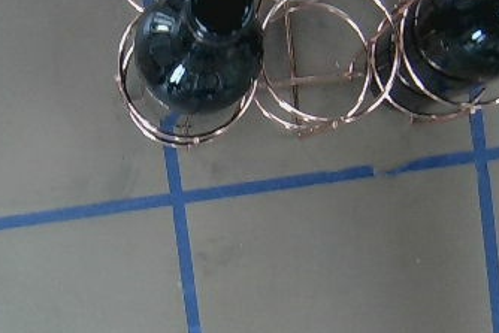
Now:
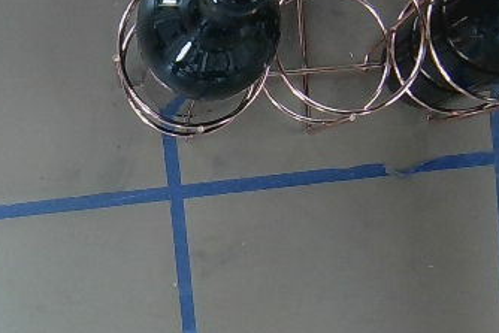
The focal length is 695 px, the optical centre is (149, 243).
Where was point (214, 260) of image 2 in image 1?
[215, 261]
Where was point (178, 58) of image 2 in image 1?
[172, 80]
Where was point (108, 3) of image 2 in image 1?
[108, 25]
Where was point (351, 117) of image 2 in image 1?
[333, 125]
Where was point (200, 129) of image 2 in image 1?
[196, 140]
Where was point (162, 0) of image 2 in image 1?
[156, 26]
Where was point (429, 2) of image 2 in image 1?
[402, 16]
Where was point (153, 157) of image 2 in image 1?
[155, 166]
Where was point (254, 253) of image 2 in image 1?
[252, 252]
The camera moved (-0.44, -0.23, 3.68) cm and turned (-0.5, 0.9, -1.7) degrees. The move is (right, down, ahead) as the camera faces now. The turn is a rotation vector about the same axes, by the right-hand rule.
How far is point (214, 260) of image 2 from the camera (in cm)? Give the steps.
Match in image 1: (215, 261)
Lens distortion: small
With the camera's turn undone = (215, 261) rotated by (0.5, -0.9, 1.7) degrees = (204, 257)
Parallax in x = 204 − 214 = -10 px
Pixels from centre = 204 − 149 = 55 px
Depth = (focal length × move right − pixels from centre × move ahead) ÷ parallax = (695 × (-0.44) − 55 × 3.68) ÷ (-10) = (-305.8 − 202.4) ÷ (-10) = -508.2 ÷ (-10) = 50.8 cm
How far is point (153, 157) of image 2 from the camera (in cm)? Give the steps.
Match in image 1: (155, 166)
Lens distortion: small
With the camera's turn undone = (155, 166) rotated by (0.5, -0.9, 1.7) degrees = (146, 160)
Parallax in x = 146 − 153 = -7 px, too small to triangulate
Depth by eye ≈ 50.2 cm
